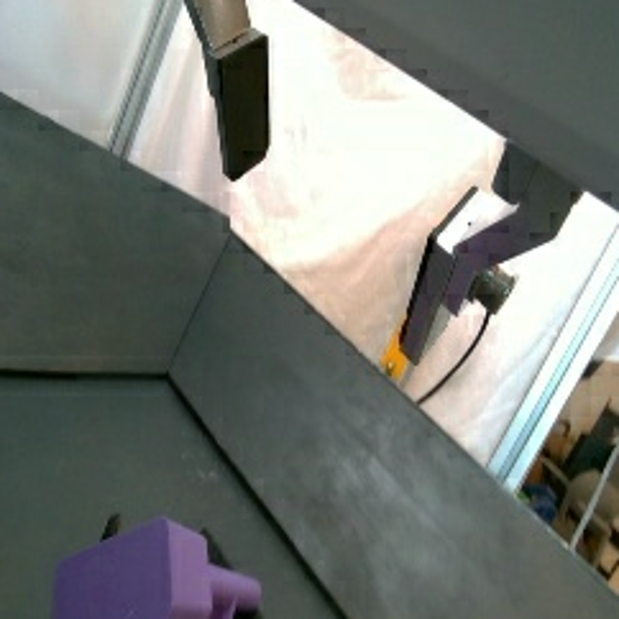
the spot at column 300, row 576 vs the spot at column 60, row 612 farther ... spot at column 300, row 576
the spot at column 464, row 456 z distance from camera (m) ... 0.472
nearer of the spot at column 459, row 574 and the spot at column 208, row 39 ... spot at column 208, row 39
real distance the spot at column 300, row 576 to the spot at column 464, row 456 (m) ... 0.217
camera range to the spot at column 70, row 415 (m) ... 0.374
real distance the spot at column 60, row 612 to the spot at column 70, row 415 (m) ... 0.252
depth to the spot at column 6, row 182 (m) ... 0.375
